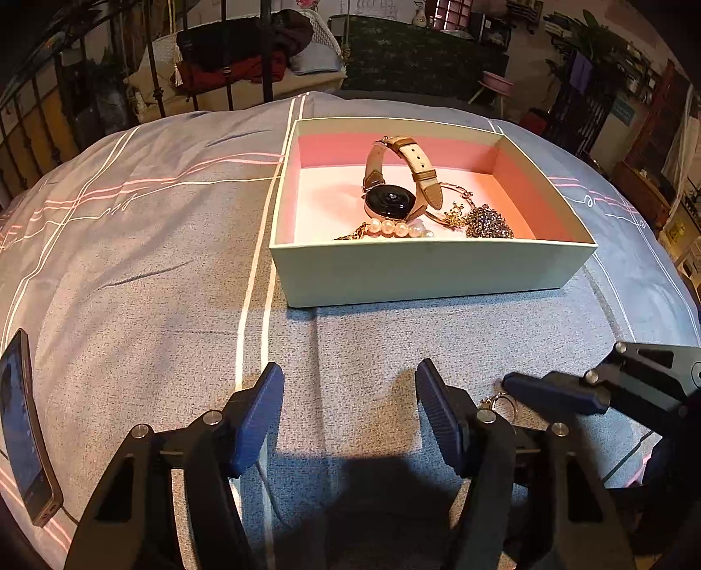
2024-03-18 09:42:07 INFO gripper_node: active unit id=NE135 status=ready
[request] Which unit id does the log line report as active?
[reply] The active unit id is NE135.
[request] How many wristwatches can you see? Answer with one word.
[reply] One
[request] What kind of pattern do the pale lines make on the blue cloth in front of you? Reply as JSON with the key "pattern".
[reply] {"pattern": "stripes"}
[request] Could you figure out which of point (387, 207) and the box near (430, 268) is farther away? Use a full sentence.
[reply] Of point (387, 207) and the box near (430, 268), the camera is farther from point (387, 207).
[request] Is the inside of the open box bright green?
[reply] No, it's pink.
